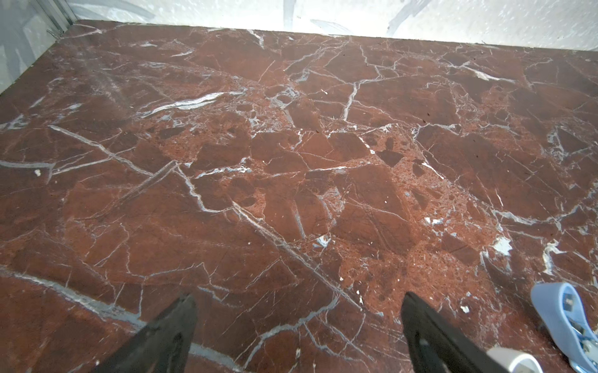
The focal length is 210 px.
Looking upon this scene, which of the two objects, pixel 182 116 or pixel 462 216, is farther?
pixel 182 116

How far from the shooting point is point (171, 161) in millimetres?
221

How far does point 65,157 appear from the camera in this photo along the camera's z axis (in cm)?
21.4

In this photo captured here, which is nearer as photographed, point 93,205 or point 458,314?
point 458,314

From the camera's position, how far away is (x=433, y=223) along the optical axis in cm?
20.7

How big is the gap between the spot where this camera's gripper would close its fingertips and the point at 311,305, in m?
0.080

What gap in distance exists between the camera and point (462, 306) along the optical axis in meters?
0.171

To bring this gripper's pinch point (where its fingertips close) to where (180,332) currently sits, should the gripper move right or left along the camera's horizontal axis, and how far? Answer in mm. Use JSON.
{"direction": "left", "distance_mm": 46}

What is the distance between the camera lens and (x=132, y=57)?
307 mm

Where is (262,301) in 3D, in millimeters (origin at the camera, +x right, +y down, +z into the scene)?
(-28, 84, 162)

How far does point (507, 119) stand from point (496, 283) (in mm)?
237

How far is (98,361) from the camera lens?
13.8cm

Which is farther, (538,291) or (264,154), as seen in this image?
(264,154)

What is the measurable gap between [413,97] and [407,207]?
0.180m

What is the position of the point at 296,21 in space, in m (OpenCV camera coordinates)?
(-0.003, -0.292, 0.400)

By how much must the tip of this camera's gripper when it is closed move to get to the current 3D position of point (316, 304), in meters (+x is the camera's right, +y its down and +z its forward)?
(0.015, 0.036, 0.070)

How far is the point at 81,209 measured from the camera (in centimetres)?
18.8

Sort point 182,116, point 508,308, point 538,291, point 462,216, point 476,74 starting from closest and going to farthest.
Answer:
point 538,291 → point 508,308 → point 462,216 → point 182,116 → point 476,74

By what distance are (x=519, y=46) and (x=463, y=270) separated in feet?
1.803

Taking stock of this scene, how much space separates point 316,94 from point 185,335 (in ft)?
0.927

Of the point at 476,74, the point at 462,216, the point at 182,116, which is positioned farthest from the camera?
the point at 476,74

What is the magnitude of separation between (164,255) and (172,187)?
63 millimetres

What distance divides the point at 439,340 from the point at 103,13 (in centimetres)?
60.0

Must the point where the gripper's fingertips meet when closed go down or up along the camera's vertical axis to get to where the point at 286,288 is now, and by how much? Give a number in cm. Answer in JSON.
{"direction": "down", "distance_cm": 2.6}

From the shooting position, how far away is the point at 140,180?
0.207 meters

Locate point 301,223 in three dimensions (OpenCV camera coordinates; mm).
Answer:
(3, 34, 197)

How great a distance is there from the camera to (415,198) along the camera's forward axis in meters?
0.220
